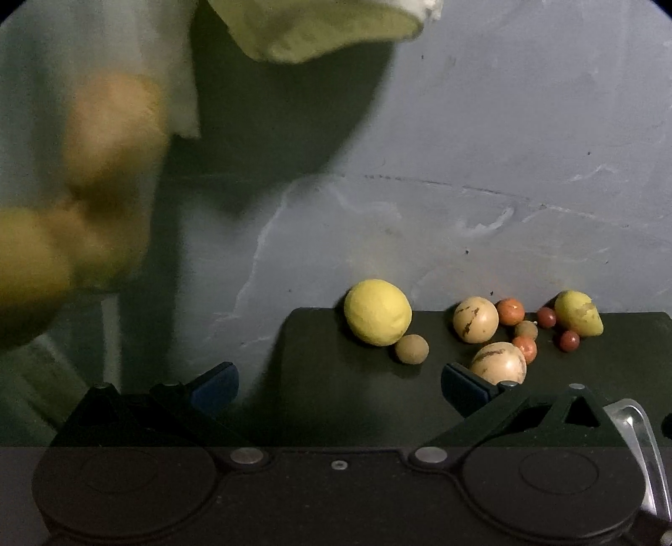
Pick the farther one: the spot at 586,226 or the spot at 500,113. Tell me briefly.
the spot at 586,226
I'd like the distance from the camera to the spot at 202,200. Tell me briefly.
21.7 centimetres or so.
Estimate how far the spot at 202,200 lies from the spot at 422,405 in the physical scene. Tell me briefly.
Straight line: 22.3 centimetres.
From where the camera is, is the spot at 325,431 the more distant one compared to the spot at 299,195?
no
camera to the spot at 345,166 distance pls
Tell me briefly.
20.2 centimetres, roughly.
